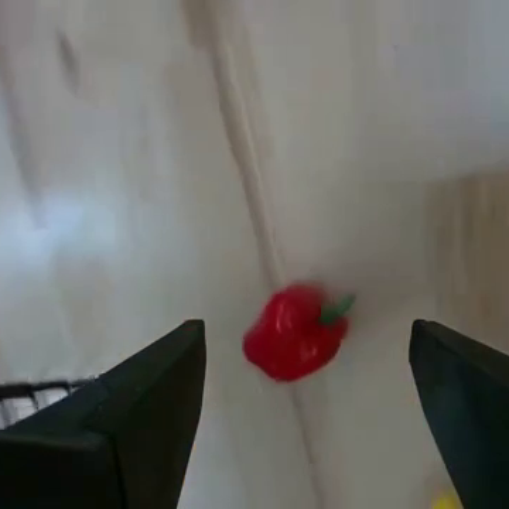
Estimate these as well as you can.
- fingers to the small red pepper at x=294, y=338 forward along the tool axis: 1.1in
